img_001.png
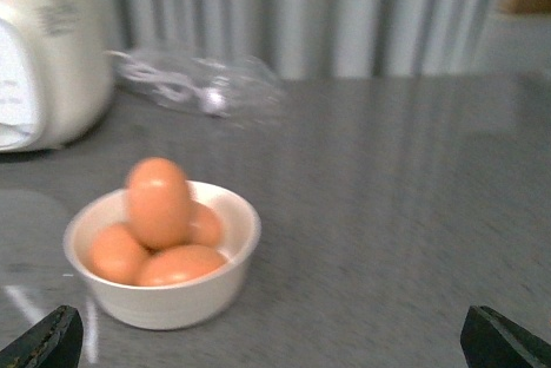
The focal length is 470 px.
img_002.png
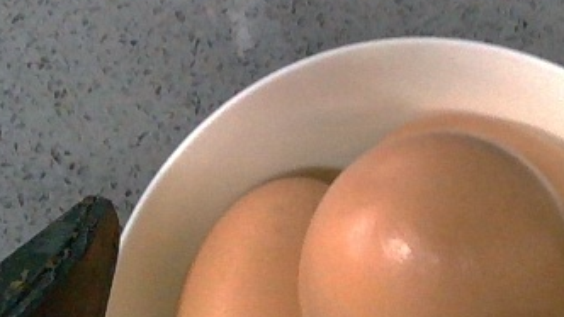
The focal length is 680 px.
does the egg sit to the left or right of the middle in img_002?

right

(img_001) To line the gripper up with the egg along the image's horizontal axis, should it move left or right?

left

